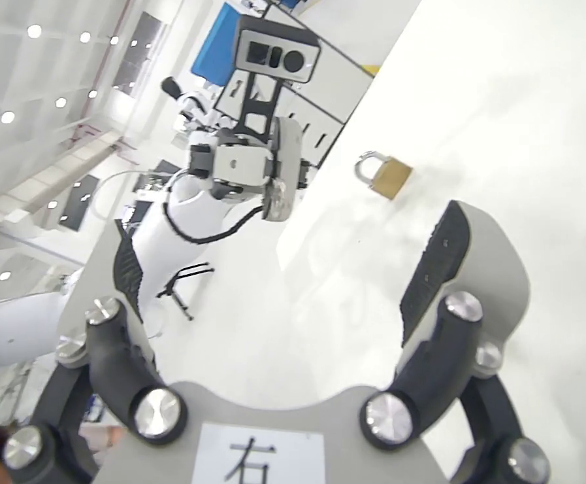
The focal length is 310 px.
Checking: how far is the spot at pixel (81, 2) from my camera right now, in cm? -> 351 cm.
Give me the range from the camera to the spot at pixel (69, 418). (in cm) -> 7 cm.
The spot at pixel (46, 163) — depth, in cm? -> 444 cm.
